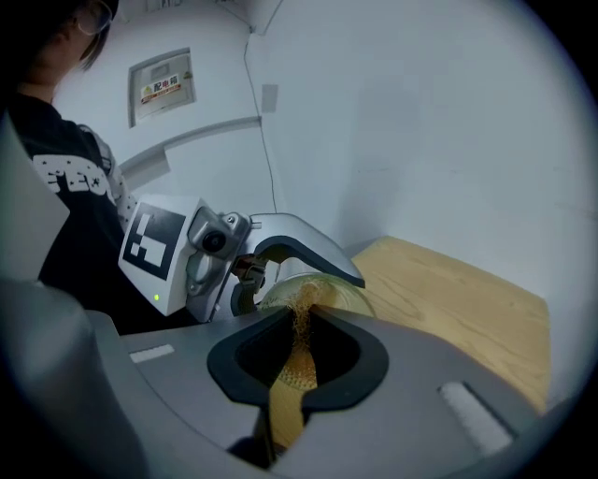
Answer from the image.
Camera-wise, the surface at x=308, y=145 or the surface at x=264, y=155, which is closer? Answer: the surface at x=308, y=145
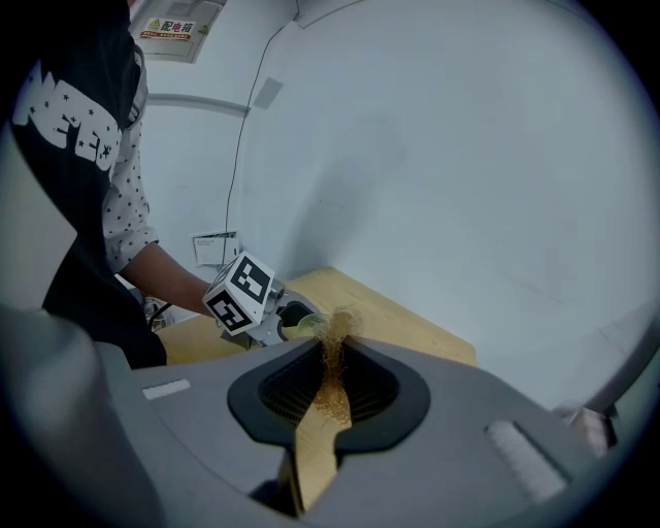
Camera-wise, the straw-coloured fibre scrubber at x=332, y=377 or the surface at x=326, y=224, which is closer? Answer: the straw-coloured fibre scrubber at x=332, y=377
